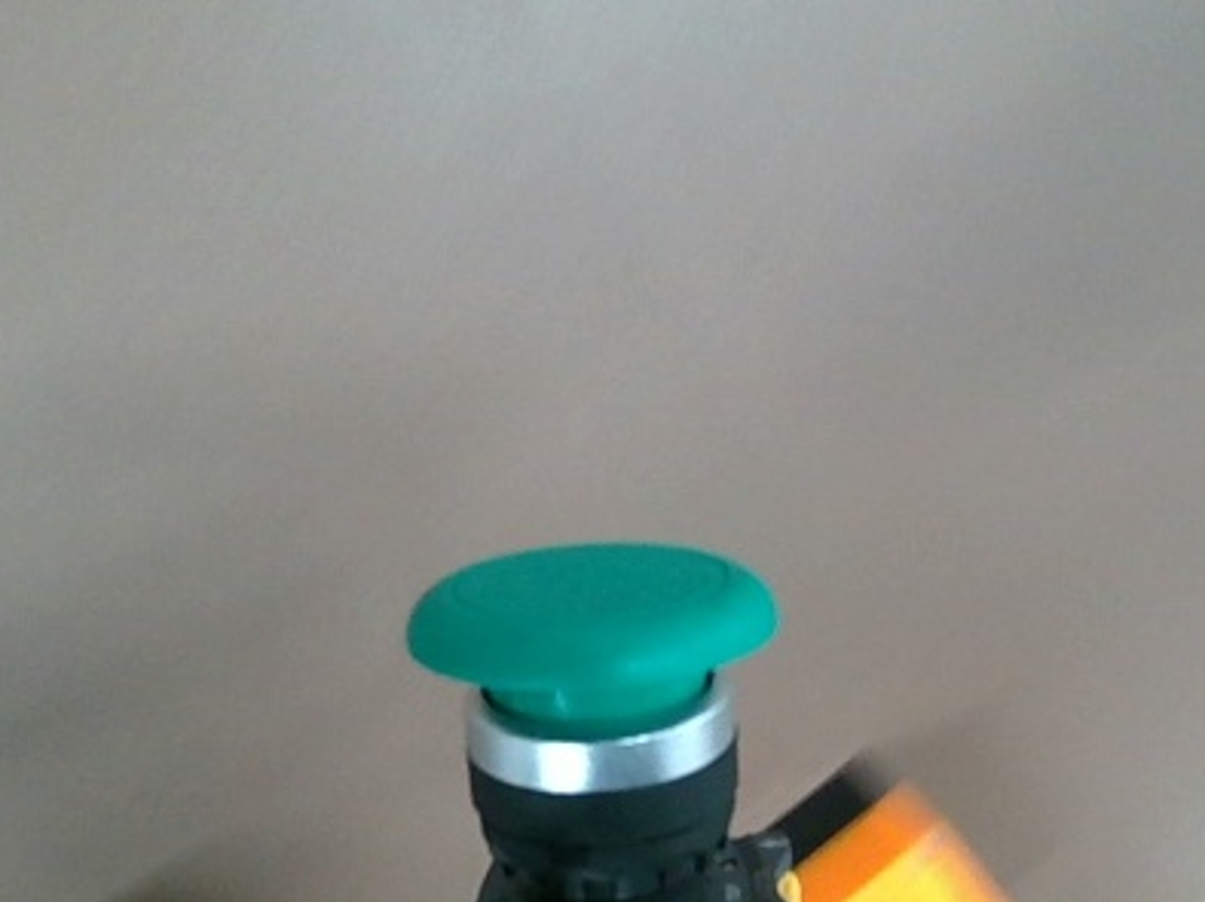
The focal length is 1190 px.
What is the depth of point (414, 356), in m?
0.36
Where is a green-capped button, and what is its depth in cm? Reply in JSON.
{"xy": [594, 643], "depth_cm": 12.2}
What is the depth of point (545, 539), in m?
0.39
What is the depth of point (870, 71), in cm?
36.7
